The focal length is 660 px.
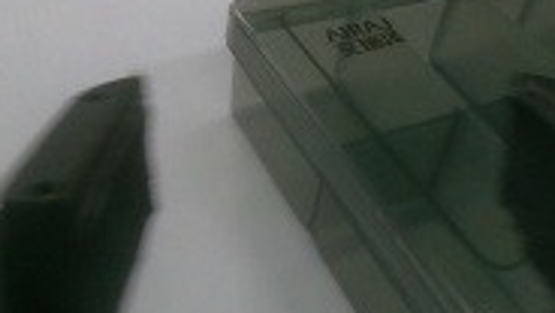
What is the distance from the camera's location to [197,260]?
199 millimetres

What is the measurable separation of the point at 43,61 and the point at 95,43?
0.022 metres

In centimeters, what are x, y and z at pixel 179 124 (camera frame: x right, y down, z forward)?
(-3.5, -1.2, 23.6)

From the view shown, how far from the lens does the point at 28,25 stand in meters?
0.265

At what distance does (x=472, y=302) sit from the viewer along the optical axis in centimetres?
14.8

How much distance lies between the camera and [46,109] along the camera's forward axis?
232mm

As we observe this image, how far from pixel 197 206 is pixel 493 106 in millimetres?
99

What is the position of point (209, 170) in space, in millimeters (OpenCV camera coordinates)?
(-23, 4, 223)

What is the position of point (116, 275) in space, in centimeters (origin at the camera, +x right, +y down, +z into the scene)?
(-2.0, 1.5, 8.4)

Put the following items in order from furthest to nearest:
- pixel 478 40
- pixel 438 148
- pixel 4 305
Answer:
pixel 478 40
pixel 438 148
pixel 4 305

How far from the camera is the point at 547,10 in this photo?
0.881 feet

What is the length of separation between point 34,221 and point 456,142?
14.0cm

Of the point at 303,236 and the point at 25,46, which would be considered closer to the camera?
the point at 303,236

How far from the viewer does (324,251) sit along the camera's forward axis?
0.201 metres

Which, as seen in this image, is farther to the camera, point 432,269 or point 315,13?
point 315,13

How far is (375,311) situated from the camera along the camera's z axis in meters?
0.182

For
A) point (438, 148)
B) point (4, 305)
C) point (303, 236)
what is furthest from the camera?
point (303, 236)

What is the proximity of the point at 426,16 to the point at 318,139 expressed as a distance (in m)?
0.100

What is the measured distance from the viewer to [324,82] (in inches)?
7.69

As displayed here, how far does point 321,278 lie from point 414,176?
4.8cm

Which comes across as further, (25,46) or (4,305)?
(25,46)

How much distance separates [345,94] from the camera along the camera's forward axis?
0.636 ft

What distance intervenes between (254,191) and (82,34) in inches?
4.15
